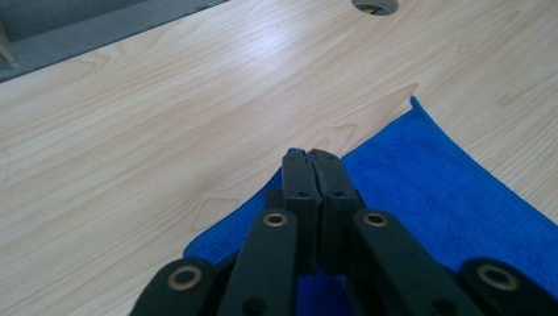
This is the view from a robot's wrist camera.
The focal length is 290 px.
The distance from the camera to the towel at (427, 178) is 182 mm.
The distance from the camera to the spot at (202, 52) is 243 mm.
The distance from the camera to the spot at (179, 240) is 158 mm.
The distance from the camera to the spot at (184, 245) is 157 mm.
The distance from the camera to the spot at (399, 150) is 191 mm.
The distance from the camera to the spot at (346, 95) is 221 mm.
